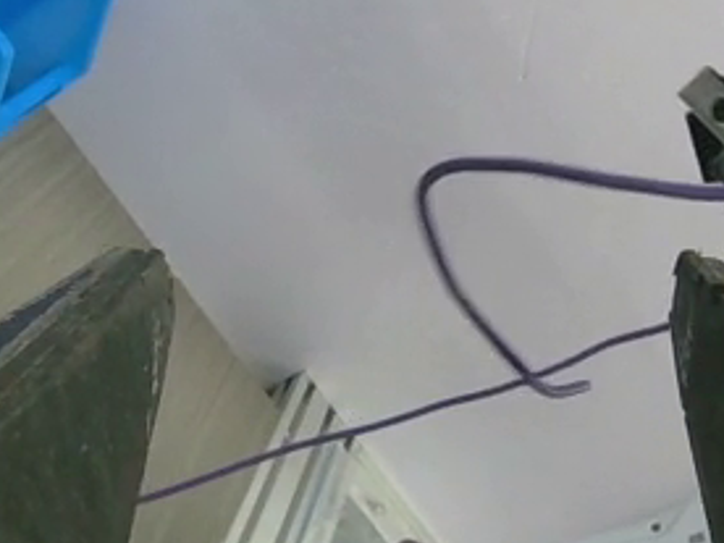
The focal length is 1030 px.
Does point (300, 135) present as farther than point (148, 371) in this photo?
Yes

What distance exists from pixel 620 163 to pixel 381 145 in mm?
185

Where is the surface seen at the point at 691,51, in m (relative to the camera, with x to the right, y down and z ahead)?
(0.241, -0.161, 0.727)

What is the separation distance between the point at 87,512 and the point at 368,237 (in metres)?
0.73

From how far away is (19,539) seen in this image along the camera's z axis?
101 millimetres

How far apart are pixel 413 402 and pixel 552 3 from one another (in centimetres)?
37.2

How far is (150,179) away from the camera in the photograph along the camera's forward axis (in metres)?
0.85

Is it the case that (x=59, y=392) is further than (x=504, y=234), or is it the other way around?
(x=504, y=234)

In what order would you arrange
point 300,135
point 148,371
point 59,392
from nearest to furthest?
1. point 59,392
2. point 148,371
3. point 300,135

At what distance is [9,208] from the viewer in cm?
70.0

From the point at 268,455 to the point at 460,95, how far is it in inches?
12.31

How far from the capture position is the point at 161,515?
27.57 inches

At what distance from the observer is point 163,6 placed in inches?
30.73

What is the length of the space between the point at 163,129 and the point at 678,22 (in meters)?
0.41

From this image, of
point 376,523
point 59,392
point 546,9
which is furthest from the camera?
point 376,523

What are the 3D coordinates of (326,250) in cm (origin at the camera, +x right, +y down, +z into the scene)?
(-2.8, -1.9, 85.5)

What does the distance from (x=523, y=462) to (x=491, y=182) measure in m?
0.27

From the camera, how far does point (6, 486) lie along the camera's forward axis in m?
0.10

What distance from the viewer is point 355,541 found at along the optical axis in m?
0.88

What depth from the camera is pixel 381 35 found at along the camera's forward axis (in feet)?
2.50

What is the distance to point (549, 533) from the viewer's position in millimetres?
958

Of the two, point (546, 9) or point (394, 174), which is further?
point (394, 174)

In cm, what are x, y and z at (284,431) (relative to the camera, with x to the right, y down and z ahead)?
(-6.1, 12.7, 86.1)
